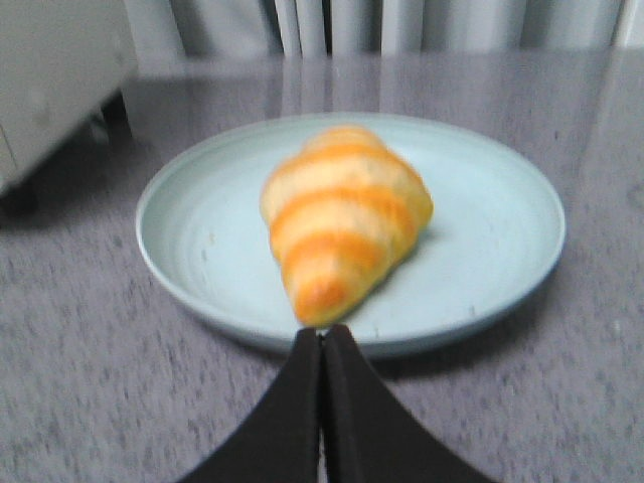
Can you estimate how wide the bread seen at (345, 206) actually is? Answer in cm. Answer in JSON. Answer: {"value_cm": 7.6}
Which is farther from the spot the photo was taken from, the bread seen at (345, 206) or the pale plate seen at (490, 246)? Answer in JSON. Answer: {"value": "pale plate"}
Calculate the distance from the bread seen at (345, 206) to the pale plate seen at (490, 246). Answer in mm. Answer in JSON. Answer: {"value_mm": 83}
